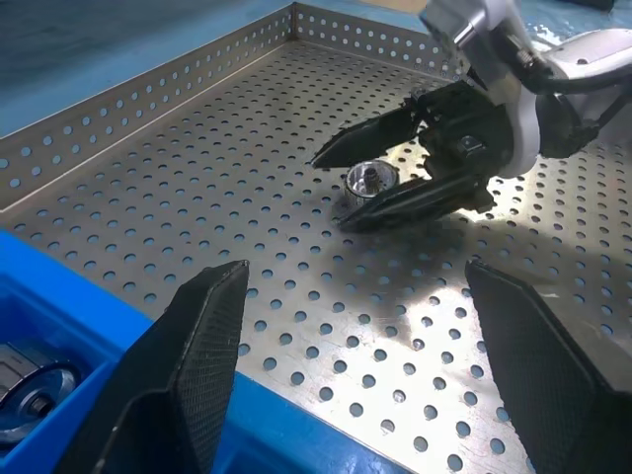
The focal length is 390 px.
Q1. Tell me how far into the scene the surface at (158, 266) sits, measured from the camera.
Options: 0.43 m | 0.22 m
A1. 0.22 m

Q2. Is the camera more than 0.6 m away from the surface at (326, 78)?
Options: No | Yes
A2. No

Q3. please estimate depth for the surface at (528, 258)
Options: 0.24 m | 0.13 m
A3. 0.24 m

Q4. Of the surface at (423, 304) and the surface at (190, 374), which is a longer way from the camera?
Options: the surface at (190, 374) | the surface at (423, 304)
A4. the surface at (423, 304)

